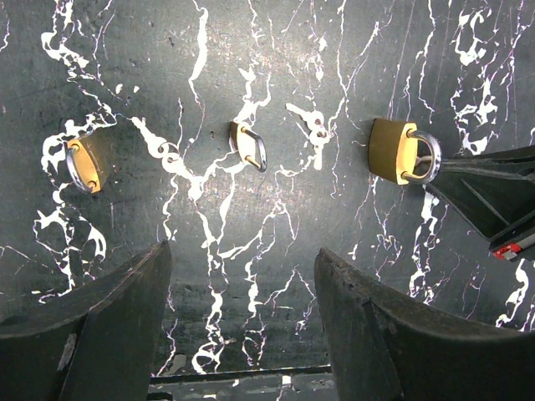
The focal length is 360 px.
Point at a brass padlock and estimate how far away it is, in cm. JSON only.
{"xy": [396, 135], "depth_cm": 28.0}
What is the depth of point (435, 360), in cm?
5.4
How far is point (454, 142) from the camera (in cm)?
32.7
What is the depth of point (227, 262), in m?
0.32
